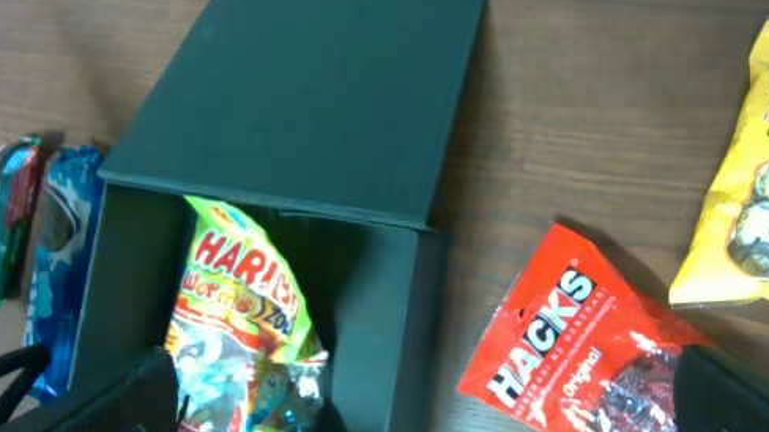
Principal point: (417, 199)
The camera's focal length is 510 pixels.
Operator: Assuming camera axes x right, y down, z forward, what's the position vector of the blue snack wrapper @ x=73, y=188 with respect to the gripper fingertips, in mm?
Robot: [-240, -42, 260]
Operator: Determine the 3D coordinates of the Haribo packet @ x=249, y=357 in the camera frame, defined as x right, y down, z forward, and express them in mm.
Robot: [-105, 99, 319]
